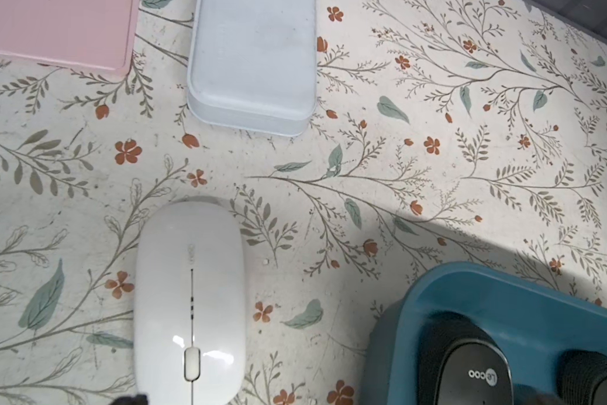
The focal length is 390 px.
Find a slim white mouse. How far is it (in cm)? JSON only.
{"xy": [191, 307], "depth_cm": 20.5}
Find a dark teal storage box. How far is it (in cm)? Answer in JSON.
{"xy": [538, 322], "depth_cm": 27.3}
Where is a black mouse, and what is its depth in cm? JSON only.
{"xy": [464, 398], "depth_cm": 23.7}
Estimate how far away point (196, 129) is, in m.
0.274
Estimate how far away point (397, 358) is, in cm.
19.5
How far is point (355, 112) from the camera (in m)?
0.326
